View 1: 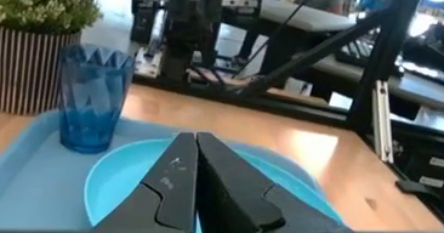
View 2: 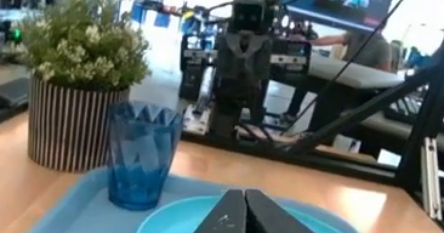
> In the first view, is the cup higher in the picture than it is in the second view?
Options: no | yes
yes
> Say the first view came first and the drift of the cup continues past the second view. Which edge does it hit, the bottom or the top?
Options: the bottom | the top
the bottom
